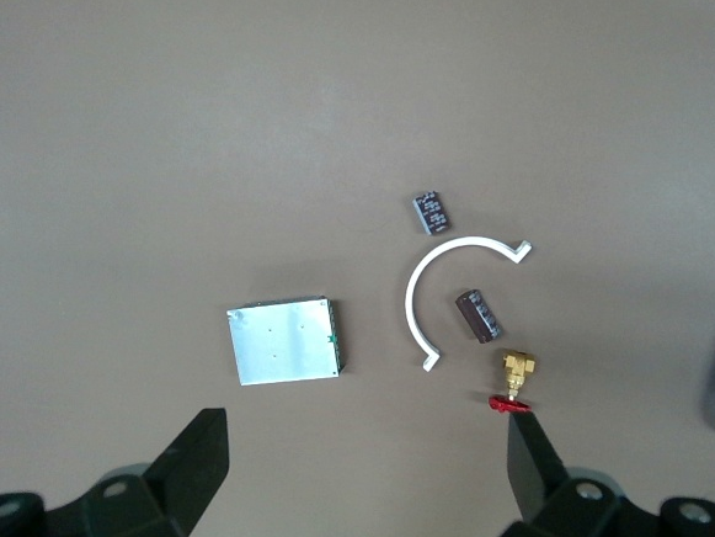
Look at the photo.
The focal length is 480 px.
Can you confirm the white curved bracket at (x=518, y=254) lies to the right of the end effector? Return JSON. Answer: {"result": true}
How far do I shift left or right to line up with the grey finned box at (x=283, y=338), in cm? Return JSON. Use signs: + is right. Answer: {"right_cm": -13.2}
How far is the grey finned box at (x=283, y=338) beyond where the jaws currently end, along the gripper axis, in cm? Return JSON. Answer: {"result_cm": 42.3}
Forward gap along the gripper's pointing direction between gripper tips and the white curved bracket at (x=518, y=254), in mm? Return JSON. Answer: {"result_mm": 404}
